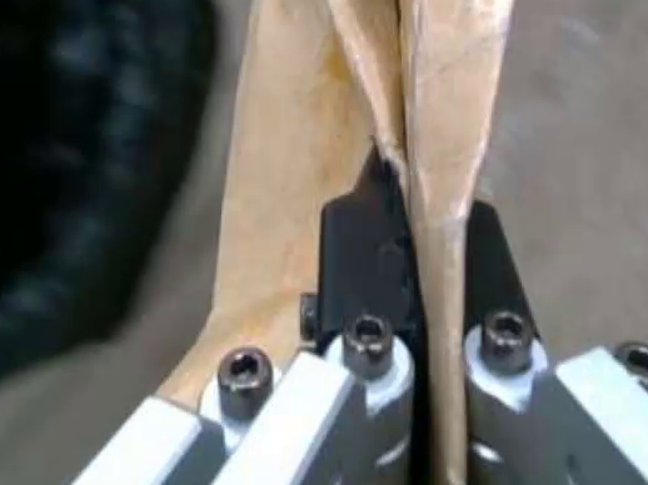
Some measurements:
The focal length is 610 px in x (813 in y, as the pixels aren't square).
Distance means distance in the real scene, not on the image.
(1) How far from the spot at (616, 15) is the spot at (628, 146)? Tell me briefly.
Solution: Roughly 18.0 centimetres.
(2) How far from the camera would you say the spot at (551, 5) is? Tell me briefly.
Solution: The depth is 78.3 centimetres.
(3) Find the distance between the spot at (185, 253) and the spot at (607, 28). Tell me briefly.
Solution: Looks like 55.5 centimetres.
